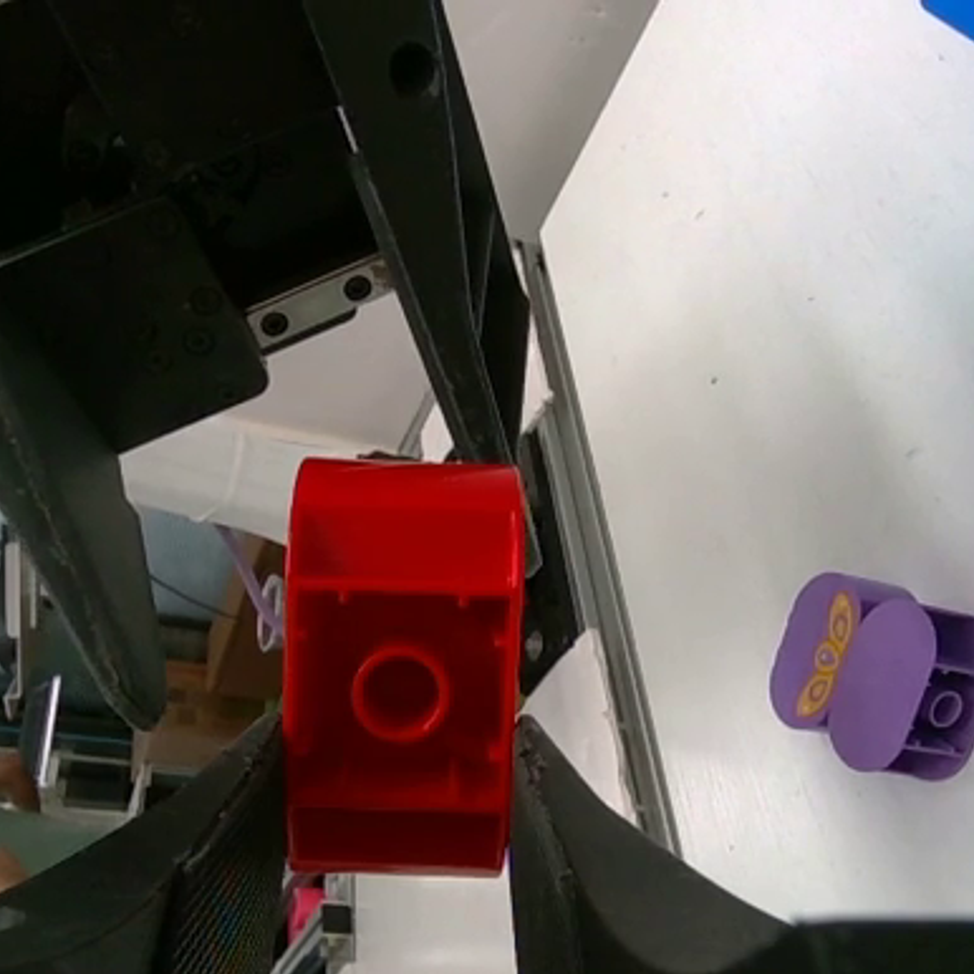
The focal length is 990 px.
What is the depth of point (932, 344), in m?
0.392
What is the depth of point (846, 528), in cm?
42.2
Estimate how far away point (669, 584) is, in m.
0.543
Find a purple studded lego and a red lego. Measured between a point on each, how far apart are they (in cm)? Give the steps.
Purple studded lego: pixel (879, 669), depth: about 35.2 cm
Red lego: pixel (402, 548), depth: about 13.2 cm
Offset across the image: about 16.3 cm
Depth offset = 35.2 - 13.2 = 22.0 cm
Distance = sqrt(offset across the image^2 + depth offset^2) = sqrt(16.3^2 + 22.0^2) = 27.4 cm
